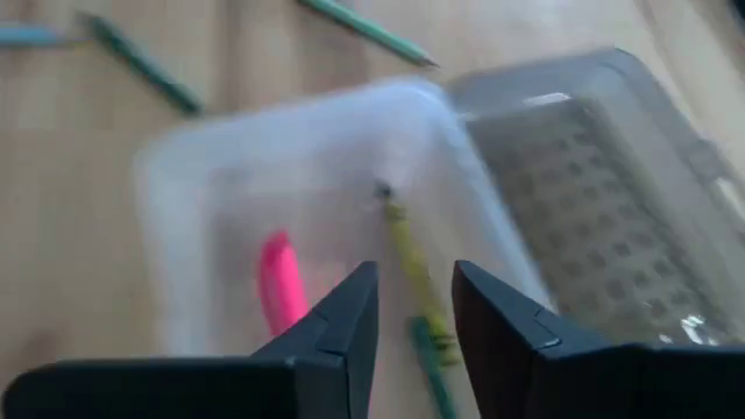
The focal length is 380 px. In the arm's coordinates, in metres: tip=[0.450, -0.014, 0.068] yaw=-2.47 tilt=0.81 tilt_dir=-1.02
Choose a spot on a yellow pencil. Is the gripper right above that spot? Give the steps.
Yellow pencil: pixel (410, 270)
Spot straight below the gripper: (384, 317)
Offset right in the picture ≈ 0.012 m
Offset up in the picture ≈ 0.022 m
Picture right, in the arm's axes = (cos(yaw), sin(yaw)) = (cos(-2.47), sin(-2.47)) = (-0.783, -0.622)
Picture up, in the arm's axes = (-sin(yaw), cos(yaw)) = (0.622, -0.783)
Move = offset right × picture right + offset up × picture up = 0.012 × (-0.783, -0.622) + 0.022 × (0.622, -0.783) = (0.004, -0.025) m
New position = tip + move = (0.450, -0.014) + (0.004, -0.025) = (0.454, -0.039) m
Distance to move = √(0.004² + (-0.025)²) = 0.025 m
Lined up (within 0.02 m)? 0.025 ≥ 0.02, so no
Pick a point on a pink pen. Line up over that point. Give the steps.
Pink pen: pixel (277, 296)
Spot straight below the gripper: (384, 317)
Offset right in the picture ≈ -0.047 m
Offset up in the picture ≈ 0.005 m
Picture right, in the arm's axes = (cos(yaw), sin(yaw)) = (cos(-2.47), sin(-2.47)) = (-0.783, -0.622)
Picture up, in the arm's axes = (-sin(yaw), cos(yaw)) = (0.622, -0.783)
Move = offset right × picture right + offset up × picture up = -0.047 × (-0.783, -0.622) + 0.005 × (0.622, -0.783) = (0.040, 0.025) m
New position = tip + move = (0.450, -0.014) + (0.040, 0.025) = (0.490, 0.011) m
Distance to move = √(0.040² + 0.025²) = 0.047 m
Lined up already (within 0.02 m)? 0.047 ≥ 0.02, so no
